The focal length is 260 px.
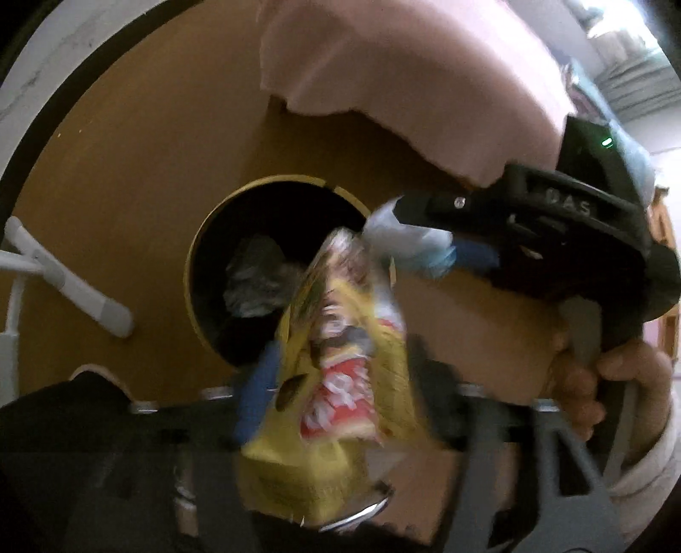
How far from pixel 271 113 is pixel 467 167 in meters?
0.394

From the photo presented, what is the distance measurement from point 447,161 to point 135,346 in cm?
61.2

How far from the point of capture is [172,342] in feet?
1.248

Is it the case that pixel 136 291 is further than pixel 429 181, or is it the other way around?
pixel 429 181

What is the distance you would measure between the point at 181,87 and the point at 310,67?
0.348 m

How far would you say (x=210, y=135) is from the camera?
410 mm

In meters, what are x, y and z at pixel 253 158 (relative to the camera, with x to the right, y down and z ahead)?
(-0.152, -0.230, 0.442)

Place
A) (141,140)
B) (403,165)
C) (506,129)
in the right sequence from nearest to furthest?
(506,129), (141,140), (403,165)

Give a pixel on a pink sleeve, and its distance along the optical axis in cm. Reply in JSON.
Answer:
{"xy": [404, 85], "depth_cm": 25.9}

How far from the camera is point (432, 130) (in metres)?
0.322

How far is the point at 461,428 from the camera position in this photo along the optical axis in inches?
2.55

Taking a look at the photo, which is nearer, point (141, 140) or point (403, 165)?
point (141, 140)

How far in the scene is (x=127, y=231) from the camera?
35.3 cm

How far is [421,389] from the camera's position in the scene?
0.081 meters

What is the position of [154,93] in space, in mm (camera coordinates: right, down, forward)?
(-391, -406, 354)

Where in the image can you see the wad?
[404,238]

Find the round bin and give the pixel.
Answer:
[204,238]

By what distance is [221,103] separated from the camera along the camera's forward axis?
1.361ft

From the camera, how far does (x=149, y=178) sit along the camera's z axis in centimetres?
36.7

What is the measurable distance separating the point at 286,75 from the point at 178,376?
1.697ft
